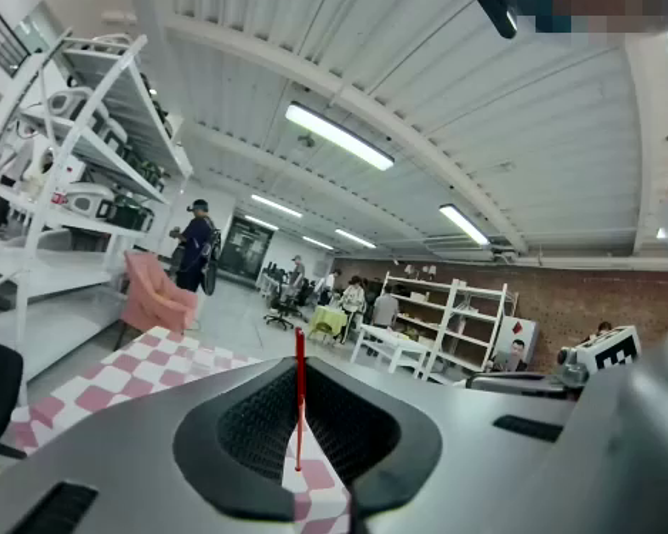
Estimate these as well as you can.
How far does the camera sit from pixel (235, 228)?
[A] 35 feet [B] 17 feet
B

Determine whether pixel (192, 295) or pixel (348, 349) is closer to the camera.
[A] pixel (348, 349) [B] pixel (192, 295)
B

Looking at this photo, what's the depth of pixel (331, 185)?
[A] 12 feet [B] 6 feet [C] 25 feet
A

